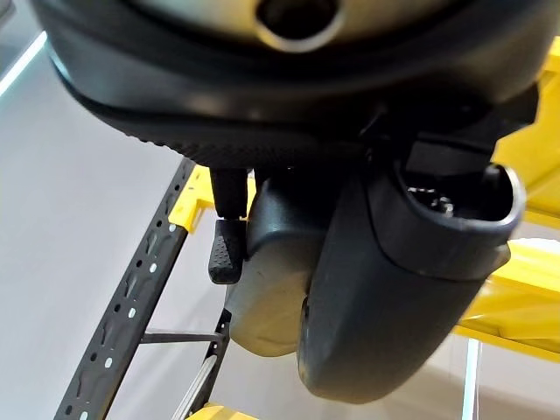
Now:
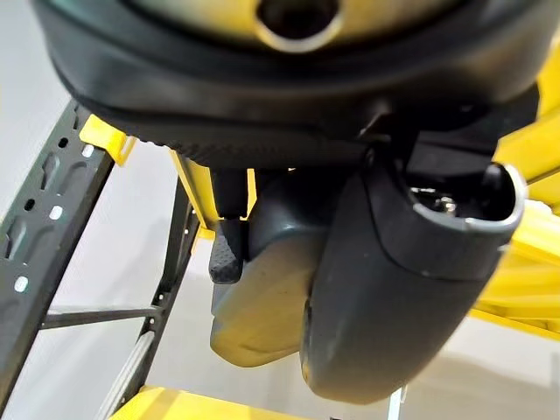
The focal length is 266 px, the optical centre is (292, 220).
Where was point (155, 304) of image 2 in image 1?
[217, 332]
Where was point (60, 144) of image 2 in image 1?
[157, 225]
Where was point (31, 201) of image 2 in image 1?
[140, 261]
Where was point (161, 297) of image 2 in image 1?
[223, 325]
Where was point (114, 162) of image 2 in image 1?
[187, 232]
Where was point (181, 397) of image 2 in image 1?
[236, 418]
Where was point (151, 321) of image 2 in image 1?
[215, 346]
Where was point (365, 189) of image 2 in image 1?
on the gripper
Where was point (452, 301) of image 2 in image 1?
on the gripper
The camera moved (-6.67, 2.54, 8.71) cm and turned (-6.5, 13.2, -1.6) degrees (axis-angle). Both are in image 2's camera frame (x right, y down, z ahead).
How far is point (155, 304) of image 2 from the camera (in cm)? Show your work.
Same point in image 1: (217, 332)
Lens distortion: small
Corrected for the turn = (217, 332) rotated by (6.5, -13.2, 1.6) degrees = (147, 304)
Shift in x = 147 - 155 = -8 px, too small to triangulate
Depth by eye ~ 65.2 cm
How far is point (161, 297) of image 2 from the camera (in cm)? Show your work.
Same point in image 1: (223, 325)
Lens distortion: small
Corrected for the turn = (223, 325) rotated by (6.5, -13.2, 1.6) degrees = (154, 296)
Shift in x = 154 - 161 = -7 px, too small to triangulate
Depth by eye ~ 65.8 cm
